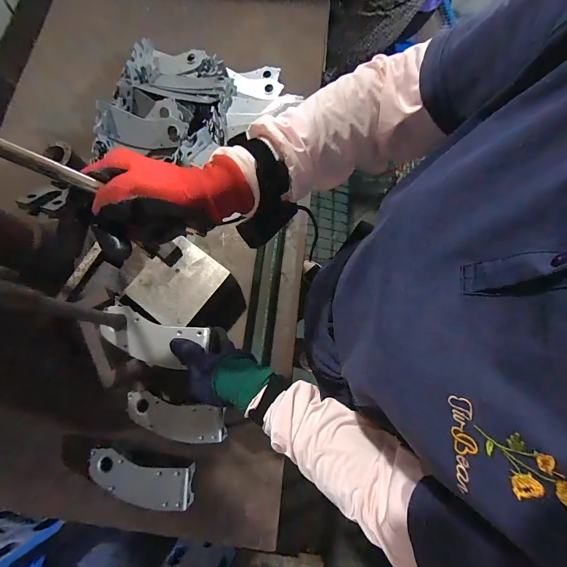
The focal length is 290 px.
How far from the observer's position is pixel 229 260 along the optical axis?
21.16 inches

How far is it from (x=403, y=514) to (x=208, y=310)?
1.231ft

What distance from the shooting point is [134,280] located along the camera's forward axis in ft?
1.519

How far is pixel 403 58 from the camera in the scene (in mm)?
274

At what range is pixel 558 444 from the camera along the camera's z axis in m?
0.139

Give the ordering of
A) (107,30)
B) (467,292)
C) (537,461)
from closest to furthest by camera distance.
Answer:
(537,461) → (467,292) → (107,30)

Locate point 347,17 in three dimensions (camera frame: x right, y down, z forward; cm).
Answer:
(19.2, -79.1, 87.8)

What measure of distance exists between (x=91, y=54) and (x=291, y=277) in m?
0.897

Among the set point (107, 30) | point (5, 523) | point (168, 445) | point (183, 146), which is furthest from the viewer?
point (107, 30)

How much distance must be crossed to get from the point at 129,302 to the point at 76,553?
779 millimetres

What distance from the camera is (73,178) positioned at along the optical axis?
224 mm

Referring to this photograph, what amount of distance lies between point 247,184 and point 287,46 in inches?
37.29

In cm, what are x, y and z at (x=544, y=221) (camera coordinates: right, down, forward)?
(14.3, -3.4, 16.2)

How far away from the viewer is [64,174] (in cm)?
22.1

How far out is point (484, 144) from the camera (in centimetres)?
20.6

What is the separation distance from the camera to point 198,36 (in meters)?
0.878

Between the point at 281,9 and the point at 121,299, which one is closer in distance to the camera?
the point at 121,299

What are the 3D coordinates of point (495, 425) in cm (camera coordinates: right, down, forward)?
(11.6, 7.8, 16.1)

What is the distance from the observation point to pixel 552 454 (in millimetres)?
140

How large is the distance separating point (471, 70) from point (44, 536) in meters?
1.064

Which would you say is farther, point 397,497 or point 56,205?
point 56,205

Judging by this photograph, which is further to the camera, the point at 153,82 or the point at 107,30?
the point at 107,30

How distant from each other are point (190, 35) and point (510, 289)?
1.107 metres
